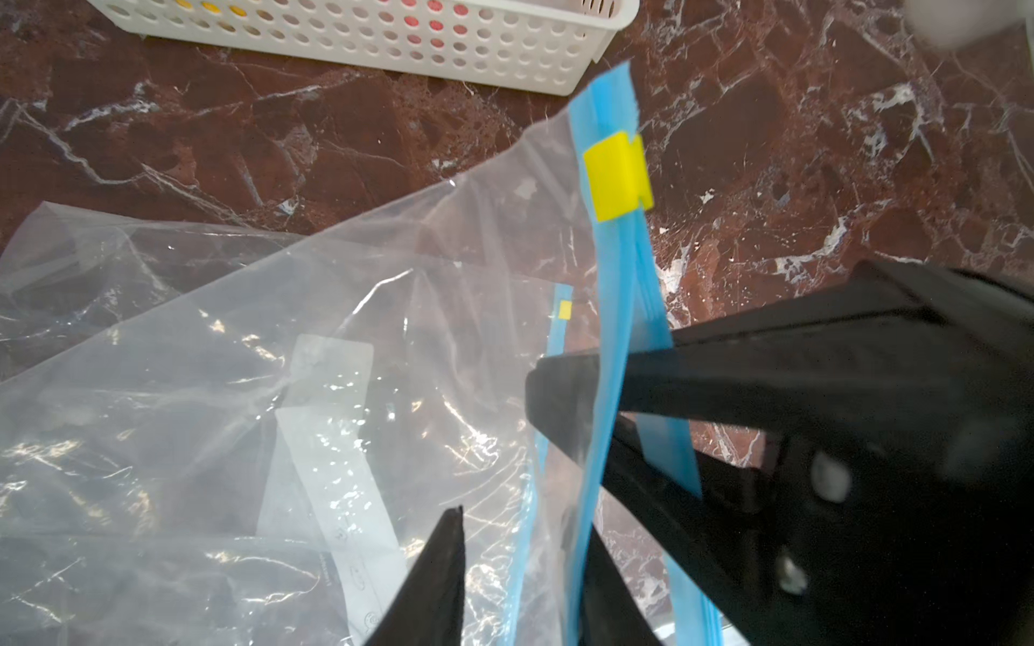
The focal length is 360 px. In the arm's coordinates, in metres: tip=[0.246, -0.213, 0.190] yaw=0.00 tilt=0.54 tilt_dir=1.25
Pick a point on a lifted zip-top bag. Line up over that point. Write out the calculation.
Lifted zip-top bag: pixel (390, 313)
Going straight down, the gripper lands at: (471, 404)
Offset right in the image ≈ -0.058 m
Offset up in the image ≈ 0.065 m
Image right, in the arm's axes = (cos(yaw), sin(yaw)) = (cos(0.00), sin(0.00)) = (1.000, 0.000)
Image up, in the arm's axes = (-sin(yaw), cos(yaw)) = (0.000, 1.000)
Move = offset right × image right + offset up × image up = -0.058 × (1.000, 0.000) + 0.065 × (0.000, 1.000) = (-0.058, 0.065) m
Goal = tip + move = (0.246, -0.213) + (-0.058, 0.065) = (0.188, -0.148) m
Length of the move = √((-0.058)² + 0.065²) = 0.087 m
Lined up already (within 0.02 m)? 0.087 ≥ 0.02, so no
